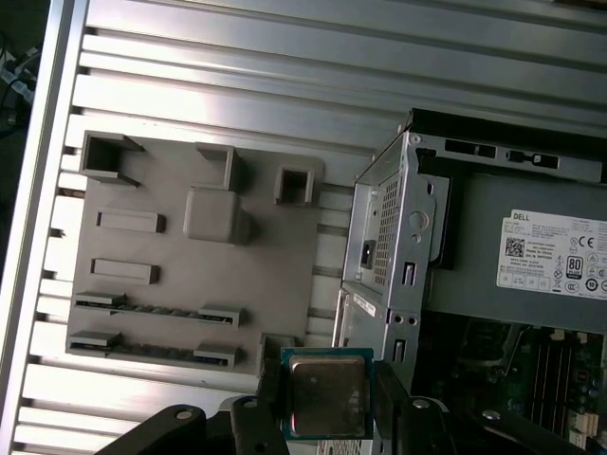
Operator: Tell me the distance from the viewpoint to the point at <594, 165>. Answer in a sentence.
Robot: Seen from the camera, the point at <594, 165> lies at a depth of 19.3 cm.
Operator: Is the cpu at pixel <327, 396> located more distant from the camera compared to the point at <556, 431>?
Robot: no
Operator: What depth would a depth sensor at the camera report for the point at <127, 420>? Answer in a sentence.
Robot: The estimated depth of the point at <127, 420> from the camera is 34.8 cm.
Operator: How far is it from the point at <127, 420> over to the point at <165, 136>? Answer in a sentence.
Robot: The distance from the point at <127, 420> to the point at <165, 136> is 27.1 cm.
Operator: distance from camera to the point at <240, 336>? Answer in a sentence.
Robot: From the look of it, the point at <240, 336> is 34.5 cm from the camera.
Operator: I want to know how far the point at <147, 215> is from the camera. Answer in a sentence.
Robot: In this image, the depth of the point at <147, 215> is roughly 33.5 cm.
